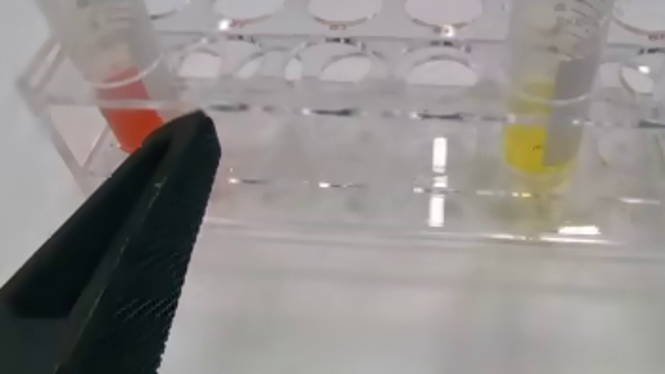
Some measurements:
Q1. Find the distance between pixel (333, 284) and pixel (456, 276). Answer in mm.
A1. 46

Q2. Pixel (541, 373) — depth? Answer in mm.
A2. 202

Q3. Range to pixel (492, 371)? Answer in mm.
A3. 205

Q4. distance pixel (358, 104) and pixel (492, 371)
Answer in mm.
A4. 100

Q5. Give the range difference of pixel (333, 284) relative to pixel (358, 104). Answer in mm.
A5. 38

Q6. I want to know how far pixel (456, 276) is from the camera. Answer in mm.
A6. 228

Q7. Compute the norm of the vector from pixel (218, 308) to pixel (288, 27). Answer in mm.
A7. 106

